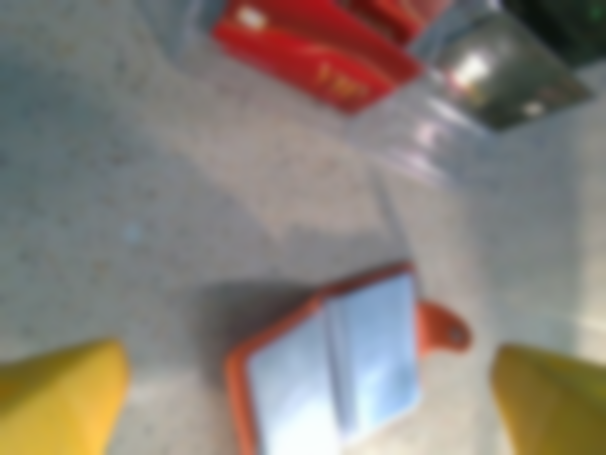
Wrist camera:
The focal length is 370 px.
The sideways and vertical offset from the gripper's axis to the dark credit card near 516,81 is 10.6 centimeters to the right and 5.4 centimeters up.
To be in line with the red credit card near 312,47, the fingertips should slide 0.1 centimeters to the right.
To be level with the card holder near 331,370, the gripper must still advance 8.3 centimeters.
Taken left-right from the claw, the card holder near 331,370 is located 1.4 centimeters to the right.
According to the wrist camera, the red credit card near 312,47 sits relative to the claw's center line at 7.0 centimeters up.
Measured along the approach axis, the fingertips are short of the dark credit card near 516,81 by 13.6 centimeters.
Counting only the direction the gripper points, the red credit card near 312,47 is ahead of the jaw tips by 11.0 centimeters.
